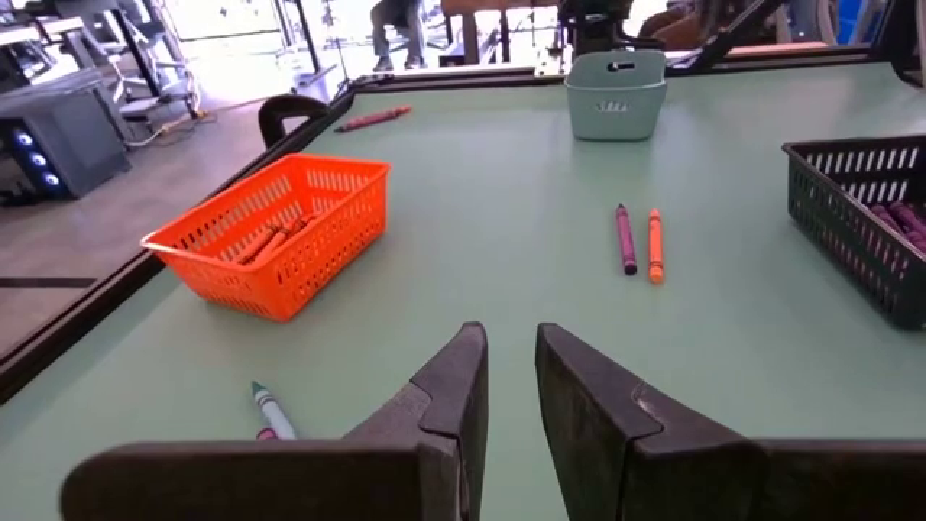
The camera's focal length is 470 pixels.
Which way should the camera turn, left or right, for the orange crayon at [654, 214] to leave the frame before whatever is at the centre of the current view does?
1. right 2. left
2.
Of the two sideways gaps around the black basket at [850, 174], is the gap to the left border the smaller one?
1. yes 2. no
2.
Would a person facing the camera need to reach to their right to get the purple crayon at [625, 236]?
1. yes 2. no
2.
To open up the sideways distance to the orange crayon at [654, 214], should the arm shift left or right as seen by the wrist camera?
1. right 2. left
2.
